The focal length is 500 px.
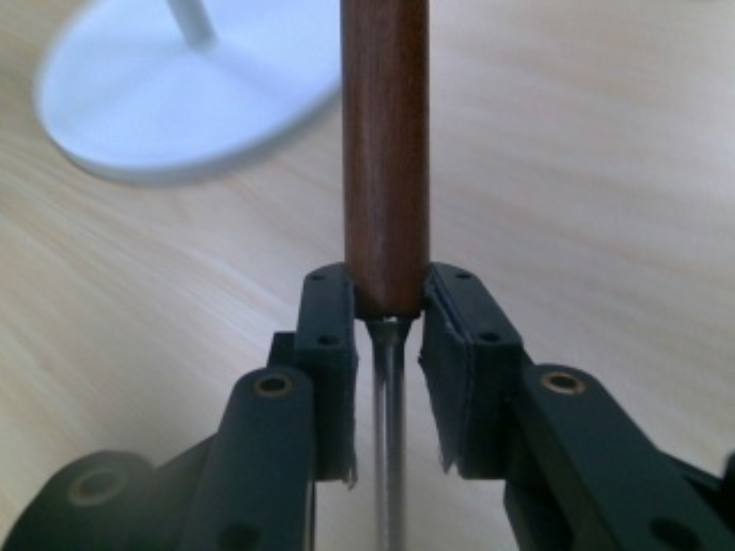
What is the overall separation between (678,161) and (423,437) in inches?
6.38

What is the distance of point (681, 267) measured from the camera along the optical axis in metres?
0.196

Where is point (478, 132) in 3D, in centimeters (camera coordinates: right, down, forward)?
(5.3, -6.9, 24.3)

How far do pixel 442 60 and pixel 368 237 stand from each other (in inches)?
8.74

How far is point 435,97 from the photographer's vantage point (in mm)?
259

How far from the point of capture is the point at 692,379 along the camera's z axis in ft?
0.575

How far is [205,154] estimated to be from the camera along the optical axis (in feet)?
0.797

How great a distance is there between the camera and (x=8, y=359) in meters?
0.212

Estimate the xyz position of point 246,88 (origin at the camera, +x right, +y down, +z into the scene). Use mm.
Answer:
(-65, -101, 264)

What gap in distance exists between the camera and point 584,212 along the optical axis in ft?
0.700

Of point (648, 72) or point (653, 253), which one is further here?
point (648, 72)

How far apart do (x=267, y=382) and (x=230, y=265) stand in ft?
0.533

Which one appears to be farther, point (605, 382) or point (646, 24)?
point (646, 24)

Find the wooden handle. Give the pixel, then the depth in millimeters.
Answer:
(384, 148), 82 millimeters

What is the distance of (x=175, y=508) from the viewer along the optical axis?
5.8cm

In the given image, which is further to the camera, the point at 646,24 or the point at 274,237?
the point at 646,24

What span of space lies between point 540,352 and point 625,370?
0.028 meters

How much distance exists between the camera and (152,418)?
19.1 centimetres

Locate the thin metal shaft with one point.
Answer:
(387, 437)
